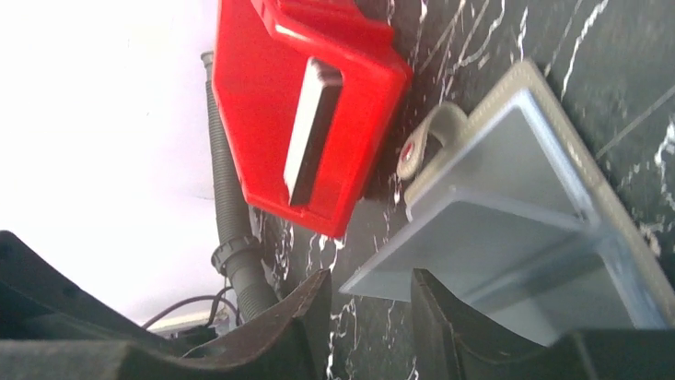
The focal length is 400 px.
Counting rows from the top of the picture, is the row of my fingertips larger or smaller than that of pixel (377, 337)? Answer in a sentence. The row number is smaller for the fingertips.
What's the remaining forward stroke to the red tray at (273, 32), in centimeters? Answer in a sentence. Measured along the approach axis, the fingertips are short of the red tray at (273, 32) by 11 centimeters.
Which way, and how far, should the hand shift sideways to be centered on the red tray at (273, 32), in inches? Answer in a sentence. Laterally, the red tray at (273, 32) lies away from the gripper tips by 2 inches to the left.
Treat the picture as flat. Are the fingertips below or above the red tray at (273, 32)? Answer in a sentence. The fingertips appear below the red tray at (273, 32) in the picture.
